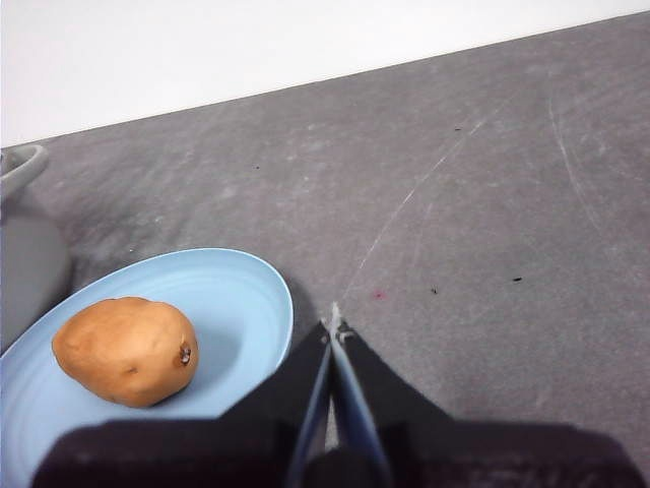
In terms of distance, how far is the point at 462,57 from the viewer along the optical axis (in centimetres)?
67.9

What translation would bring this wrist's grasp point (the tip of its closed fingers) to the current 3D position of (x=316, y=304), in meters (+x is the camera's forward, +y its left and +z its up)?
(0.184, 0.012, -0.017)

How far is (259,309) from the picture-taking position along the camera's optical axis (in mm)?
315

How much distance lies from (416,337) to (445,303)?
0.105 feet

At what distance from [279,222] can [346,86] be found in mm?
355

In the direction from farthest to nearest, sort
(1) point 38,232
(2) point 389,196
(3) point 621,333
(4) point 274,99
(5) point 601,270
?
(4) point 274,99 → (2) point 389,196 → (1) point 38,232 → (5) point 601,270 → (3) point 621,333

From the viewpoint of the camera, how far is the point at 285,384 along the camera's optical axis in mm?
90

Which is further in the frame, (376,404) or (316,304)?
(316,304)

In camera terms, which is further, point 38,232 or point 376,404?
point 38,232

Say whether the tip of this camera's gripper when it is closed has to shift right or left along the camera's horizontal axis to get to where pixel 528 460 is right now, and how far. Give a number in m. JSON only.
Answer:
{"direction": "right", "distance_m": 0.023}

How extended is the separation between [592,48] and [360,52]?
0.320 meters

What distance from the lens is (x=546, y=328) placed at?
0.849ft

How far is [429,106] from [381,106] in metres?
0.065

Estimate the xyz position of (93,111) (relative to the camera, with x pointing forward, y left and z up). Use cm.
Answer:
(79.6, 41.4, 22.7)

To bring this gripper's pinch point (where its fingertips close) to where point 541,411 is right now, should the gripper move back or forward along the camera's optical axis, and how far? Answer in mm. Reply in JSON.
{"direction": "forward", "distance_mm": 87}

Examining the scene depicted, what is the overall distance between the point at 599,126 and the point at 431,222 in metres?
0.201

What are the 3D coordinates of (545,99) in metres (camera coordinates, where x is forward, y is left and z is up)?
(0.498, -0.230, 0.155)

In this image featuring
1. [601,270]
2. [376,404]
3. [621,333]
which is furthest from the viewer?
[601,270]

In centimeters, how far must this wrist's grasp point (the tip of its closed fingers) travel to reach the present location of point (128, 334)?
15.5

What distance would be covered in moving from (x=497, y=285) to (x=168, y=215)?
0.335 m

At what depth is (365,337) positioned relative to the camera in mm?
284

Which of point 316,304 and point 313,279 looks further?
point 313,279

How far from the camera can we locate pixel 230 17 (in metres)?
0.700

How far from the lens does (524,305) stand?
0.275 metres

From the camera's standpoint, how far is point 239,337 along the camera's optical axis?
0.993 ft

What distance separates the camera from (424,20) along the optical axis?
68.1 cm

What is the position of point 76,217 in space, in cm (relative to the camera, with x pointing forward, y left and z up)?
(51.8, 28.9, 2.9)
